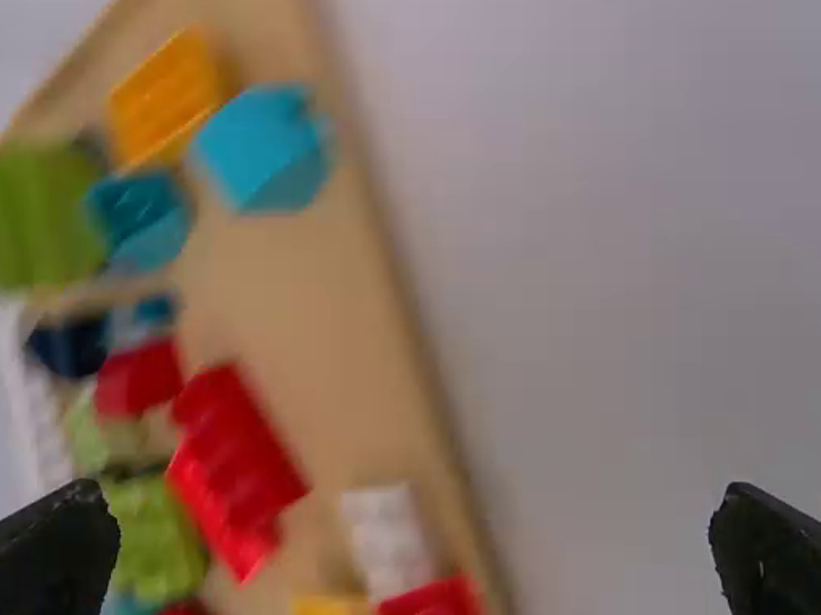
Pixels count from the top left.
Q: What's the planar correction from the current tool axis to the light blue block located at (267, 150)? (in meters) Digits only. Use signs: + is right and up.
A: (-0.044, 0.026)
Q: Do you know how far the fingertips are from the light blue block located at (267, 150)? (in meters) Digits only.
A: 0.136
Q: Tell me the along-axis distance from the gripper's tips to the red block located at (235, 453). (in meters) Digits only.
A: 0.122
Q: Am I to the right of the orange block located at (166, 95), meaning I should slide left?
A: yes
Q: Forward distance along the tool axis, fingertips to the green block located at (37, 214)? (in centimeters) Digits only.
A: 17.2
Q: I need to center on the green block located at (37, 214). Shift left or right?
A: left
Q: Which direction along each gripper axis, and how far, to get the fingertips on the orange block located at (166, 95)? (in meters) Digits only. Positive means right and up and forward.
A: (-0.088, 0.037, 0.163)
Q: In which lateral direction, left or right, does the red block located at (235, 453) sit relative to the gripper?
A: left
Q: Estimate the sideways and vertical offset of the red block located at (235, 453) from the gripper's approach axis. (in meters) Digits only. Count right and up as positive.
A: (-0.068, -0.093)
